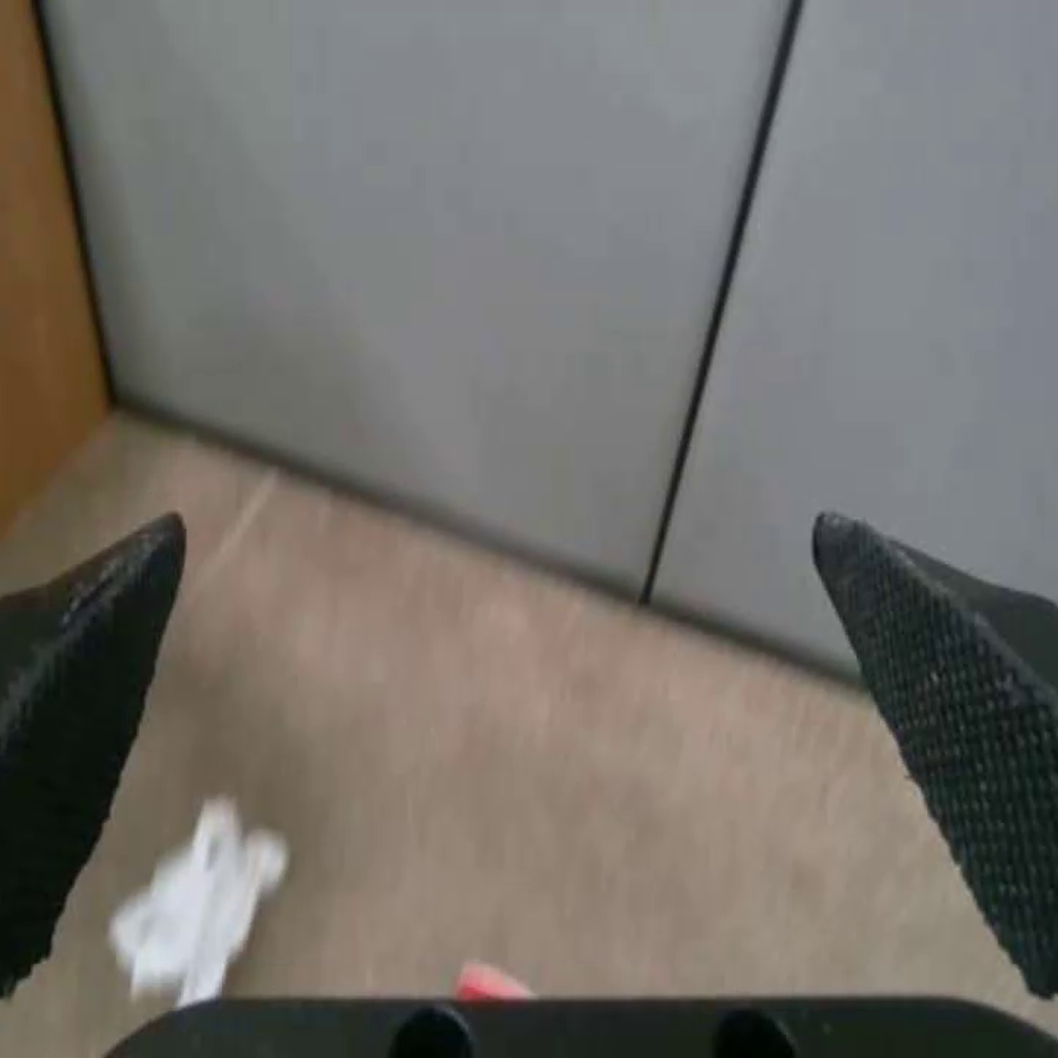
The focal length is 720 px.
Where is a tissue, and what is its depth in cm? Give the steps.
Pixel: (197, 888)
Endpoints: (151, 877), (245, 944)
Size in pixels = √((245 - 151)² + (944 - 877)²) = 115 px
Real size ≈ 6.2 cm
Depth = focal length · real size / size in pixels = 720 · 6.2 / 115 = 38.8 cm
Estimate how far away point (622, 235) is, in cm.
45.6
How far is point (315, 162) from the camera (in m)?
0.53
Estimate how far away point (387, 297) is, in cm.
56.7
